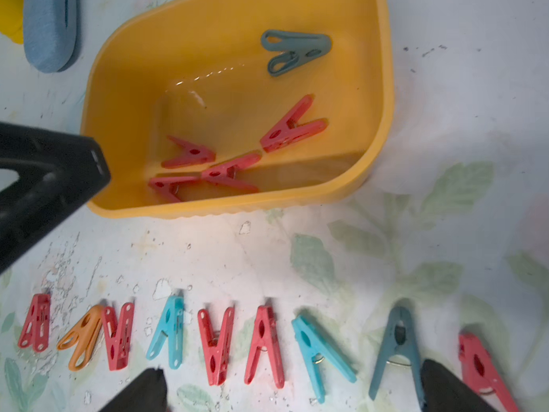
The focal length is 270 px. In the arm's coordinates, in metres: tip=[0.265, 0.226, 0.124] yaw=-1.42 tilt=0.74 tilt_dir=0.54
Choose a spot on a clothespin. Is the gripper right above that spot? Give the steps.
Clothespin: pixel (315, 348)
Where the gripper would land: (337, 329)
Error right in the image ≈ -0.015 m
Error up in the image ≈ -0.011 m
Image right, in the arm's axes = (cos(yaw), sin(yaw)) = (cos(-1.42), sin(-1.42)) = (0.150, -0.989)
Image up, in the arm's axes = (-sin(yaw), cos(yaw)) = (0.989, 0.150)
Move = error right × image right + error up × image up = -0.015 × (0.150, -0.989) + (-0.011) × (0.989, 0.150) = (-0.013, 0.013) m
New position = tip + move = (0.265, 0.226) + (-0.013, 0.013) = (0.252, 0.239) m
Length of the move = √((-0.013)² + 0.013²) = 0.018 m
Lined up (within 0.02 m)? 0.018 < 0.02, so yes
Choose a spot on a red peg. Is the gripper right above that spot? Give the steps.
Red peg: pixel (264, 329)
Where the gripper would land: (337, 329)
Error right in the image ≈ -0.057 m
Error up in the image ≈ -0.002 m
Image right, in the arm's axes = (cos(yaw), sin(yaw)) = (cos(-1.42), sin(-1.42)) = (0.150, -0.989)
Image up, in the arm's axes = (-sin(yaw), cos(yaw)) = (0.989, 0.150)
Move = error right × image right + error up × image up = -0.057 × (0.150, -0.989) + (-0.002) × (0.989, 0.150) = (-0.011, 0.056) m
New position = tip + move = (0.265, 0.226) + (-0.011, 0.056) = (0.254, 0.282) m
Length of the move = √((-0.011)² + 0.056²) = 0.057 m
Lined up (within 0.02 m)? 0.057 ≥ 0.02, so no
